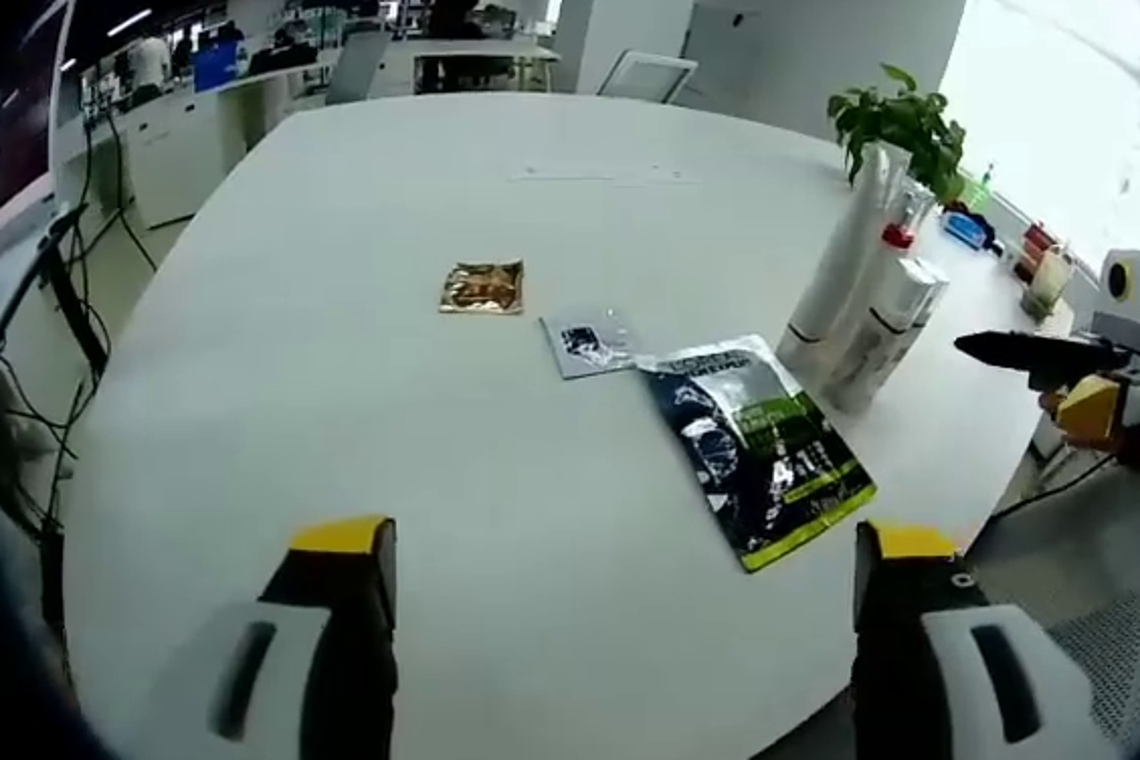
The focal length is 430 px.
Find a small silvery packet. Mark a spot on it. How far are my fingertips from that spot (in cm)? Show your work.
Where the fingertips would meet: pixel (615, 500), depth ≈ 12.4 cm
Small silvery packet: pixel (595, 342), depth ≈ 30.5 cm
Ahead = object depth - fingertip depth = 30.5 - 12.4 = 18.1 cm
Right of the fingertips ≈ -1.8 cm
Down from the fingertips ≈ -4.6 cm
Straight-line distance = sqrt(ahead^2 + right^2 + down^2) = sqrt(18.1^2 + (-1.8)^2 + (-4.6)^2) = 18.8 cm
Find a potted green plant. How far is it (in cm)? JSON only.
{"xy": [908, 120], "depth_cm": 70.0}
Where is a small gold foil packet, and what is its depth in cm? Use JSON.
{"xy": [478, 288], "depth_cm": 32.5}
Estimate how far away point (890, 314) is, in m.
0.245
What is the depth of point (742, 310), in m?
0.374
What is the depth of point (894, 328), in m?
0.245
